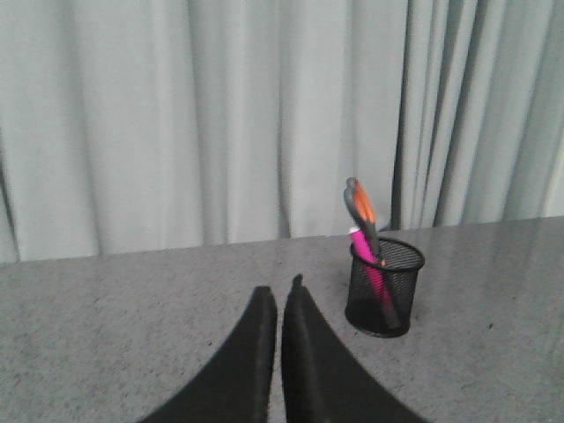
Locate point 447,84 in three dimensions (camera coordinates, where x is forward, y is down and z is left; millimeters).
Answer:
(782, -196, -294)

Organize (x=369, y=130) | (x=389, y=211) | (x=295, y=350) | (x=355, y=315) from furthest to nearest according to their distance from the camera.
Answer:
1. (x=389, y=211)
2. (x=369, y=130)
3. (x=355, y=315)
4. (x=295, y=350)

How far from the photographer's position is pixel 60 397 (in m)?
0.410

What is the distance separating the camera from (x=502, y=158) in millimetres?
884

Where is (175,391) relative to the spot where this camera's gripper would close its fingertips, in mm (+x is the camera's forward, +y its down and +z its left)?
(309, 159, 103)

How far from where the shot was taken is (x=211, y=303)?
1.862 feet

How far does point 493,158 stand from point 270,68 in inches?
20.21

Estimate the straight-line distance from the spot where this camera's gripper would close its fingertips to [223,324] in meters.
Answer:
0.437

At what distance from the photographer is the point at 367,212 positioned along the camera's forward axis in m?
0.534

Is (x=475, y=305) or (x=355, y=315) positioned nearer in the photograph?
(x=355, y=315)

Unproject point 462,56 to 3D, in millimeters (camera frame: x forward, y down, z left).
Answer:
(766, -240, -314)

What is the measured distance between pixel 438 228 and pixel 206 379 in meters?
0.861

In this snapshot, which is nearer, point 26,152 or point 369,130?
point 26,152

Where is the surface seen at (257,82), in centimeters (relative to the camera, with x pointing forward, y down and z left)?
(65.5, -16.8, 3.7)

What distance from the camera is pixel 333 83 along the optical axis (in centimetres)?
69.1

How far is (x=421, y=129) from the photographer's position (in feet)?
2.581

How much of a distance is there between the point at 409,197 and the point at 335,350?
78.9 centimetres

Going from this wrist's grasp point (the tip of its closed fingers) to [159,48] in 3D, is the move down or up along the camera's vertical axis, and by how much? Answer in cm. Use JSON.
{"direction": "up", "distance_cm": 22.8}

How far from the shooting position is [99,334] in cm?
49.6

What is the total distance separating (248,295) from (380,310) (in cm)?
17.8

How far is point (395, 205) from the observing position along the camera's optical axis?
0.864m

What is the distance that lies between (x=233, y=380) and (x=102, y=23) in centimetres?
61.2

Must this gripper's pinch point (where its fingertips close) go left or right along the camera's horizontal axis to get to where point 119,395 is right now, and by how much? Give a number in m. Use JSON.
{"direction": "left", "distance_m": 0.155}

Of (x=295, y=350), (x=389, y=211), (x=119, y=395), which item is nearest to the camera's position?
(x=295, y=350)

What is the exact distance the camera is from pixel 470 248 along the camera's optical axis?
2.583 ft

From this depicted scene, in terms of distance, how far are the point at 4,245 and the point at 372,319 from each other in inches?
20.02
